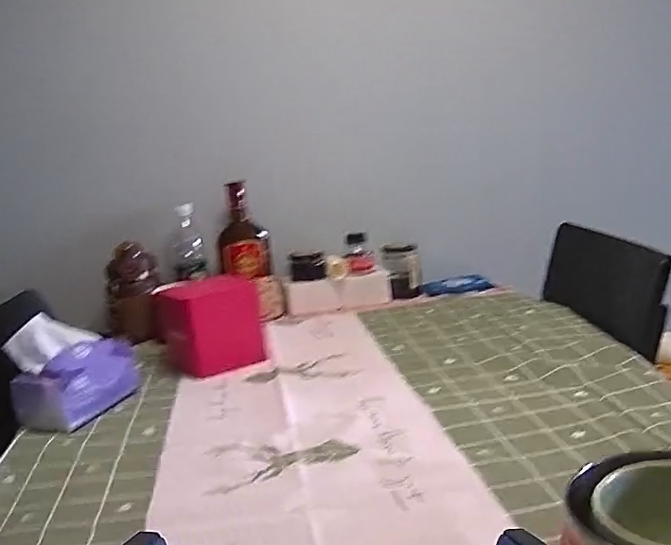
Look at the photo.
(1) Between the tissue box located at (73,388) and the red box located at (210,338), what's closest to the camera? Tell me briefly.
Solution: Closer: the tissue box
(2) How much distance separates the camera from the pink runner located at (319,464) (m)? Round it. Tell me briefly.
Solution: About 0.7 m from the camera.
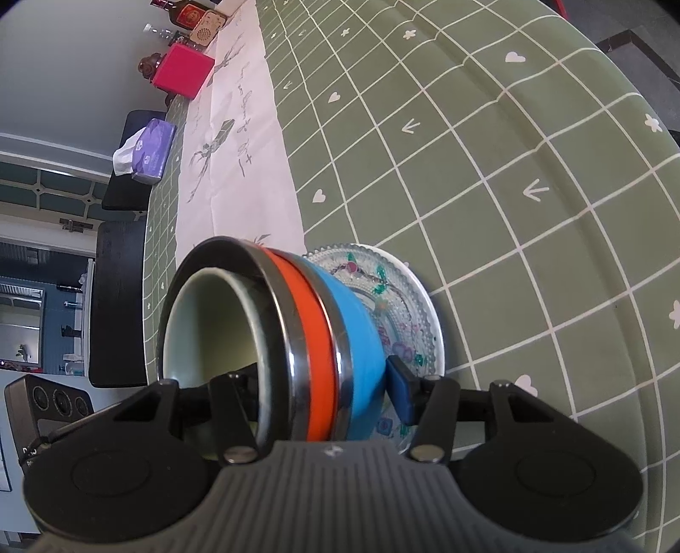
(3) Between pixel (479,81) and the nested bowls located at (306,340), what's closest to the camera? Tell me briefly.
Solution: Closer: the nested bowls located at (306,340)
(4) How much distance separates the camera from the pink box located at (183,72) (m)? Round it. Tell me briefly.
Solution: About 0.6 m from the camera.
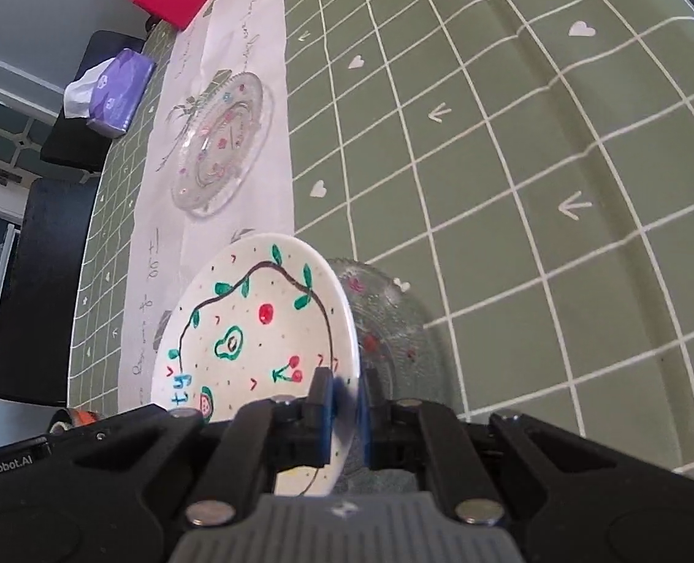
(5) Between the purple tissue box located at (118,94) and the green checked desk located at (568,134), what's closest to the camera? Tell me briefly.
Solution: Closer: the green checked desk
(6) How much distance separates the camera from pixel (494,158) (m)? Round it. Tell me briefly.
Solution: About 0.2 m from the camera.
